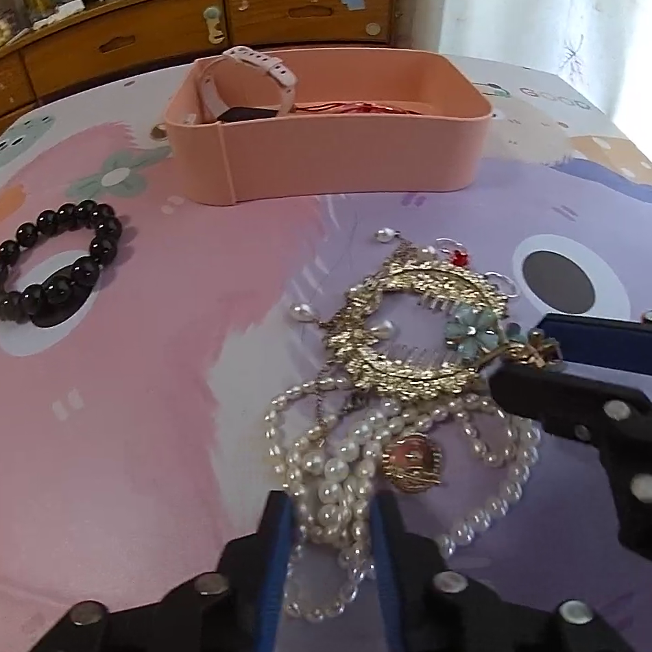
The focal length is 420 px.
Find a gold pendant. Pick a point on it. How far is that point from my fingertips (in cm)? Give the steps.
Where the fingertips would meet: at (332, 497), depth ≈ 13.1 cm
Gold pendant: at (413, 461), depth ≈ 13.9 cm
Ahead = object depth - fingertip depth = 13.9 - 13.1 = 0.8 cm
Right of the fingertips ≈ 2.7 cm
Down from the fingertips ≈ -1.0 cm
Straight-line distance = √(ahead² + right² + down²) = √(0.8² + 2.7² + (-1.0)²) = 3.0 cm
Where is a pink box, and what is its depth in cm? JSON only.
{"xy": [328, 129], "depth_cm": 17.2}
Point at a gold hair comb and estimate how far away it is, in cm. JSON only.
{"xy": [413, 328], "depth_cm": 16.5}
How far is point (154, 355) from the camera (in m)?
0.161
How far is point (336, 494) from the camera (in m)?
0.134
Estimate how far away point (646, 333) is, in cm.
11.5
